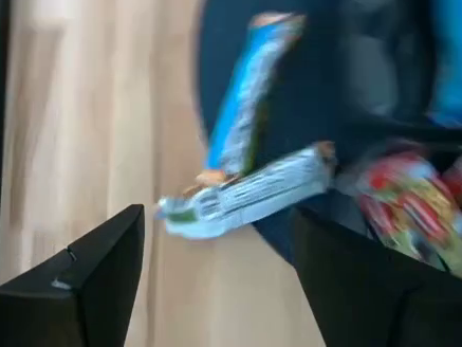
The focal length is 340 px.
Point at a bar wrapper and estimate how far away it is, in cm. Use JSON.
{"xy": [228, 200], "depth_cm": 22.8}
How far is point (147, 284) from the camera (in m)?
0.267
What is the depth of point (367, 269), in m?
0.067
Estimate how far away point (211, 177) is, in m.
0.238
